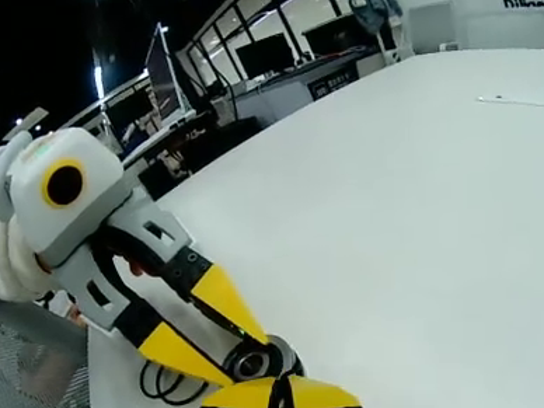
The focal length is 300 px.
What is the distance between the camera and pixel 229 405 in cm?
7.3

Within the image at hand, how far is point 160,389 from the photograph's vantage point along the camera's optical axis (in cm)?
15.9

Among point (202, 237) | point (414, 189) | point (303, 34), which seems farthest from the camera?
point (303, 34)

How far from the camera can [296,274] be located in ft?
0.67

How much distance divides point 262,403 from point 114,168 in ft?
0.41

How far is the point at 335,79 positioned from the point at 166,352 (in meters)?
2.32

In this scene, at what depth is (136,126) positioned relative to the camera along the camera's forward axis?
11.924 ft

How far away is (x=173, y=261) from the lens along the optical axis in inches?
6.07

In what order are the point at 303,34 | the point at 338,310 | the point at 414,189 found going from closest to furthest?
the point at 338,310 → the point at 414,189 → the point at 303,34

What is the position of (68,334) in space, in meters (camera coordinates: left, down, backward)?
(0.230, 0.138, -0.250)

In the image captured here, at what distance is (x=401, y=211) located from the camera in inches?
8.29

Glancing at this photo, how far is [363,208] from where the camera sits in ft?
0.78

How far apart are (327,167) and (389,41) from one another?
241.0cm

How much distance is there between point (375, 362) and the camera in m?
0.12

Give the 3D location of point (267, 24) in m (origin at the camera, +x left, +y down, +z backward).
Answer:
(0.078, -2.916, -4.172)

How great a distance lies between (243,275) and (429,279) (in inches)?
5.53

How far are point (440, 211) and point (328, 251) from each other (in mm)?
88

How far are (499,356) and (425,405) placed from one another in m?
0.04

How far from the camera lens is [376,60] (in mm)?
2150

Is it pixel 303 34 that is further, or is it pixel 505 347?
pixel 303 34

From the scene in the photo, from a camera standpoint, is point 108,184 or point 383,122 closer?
point 108,184

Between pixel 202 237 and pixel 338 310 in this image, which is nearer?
pixel 338 310

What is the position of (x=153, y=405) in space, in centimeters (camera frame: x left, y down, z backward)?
(7.7, 12.7, -14.6)
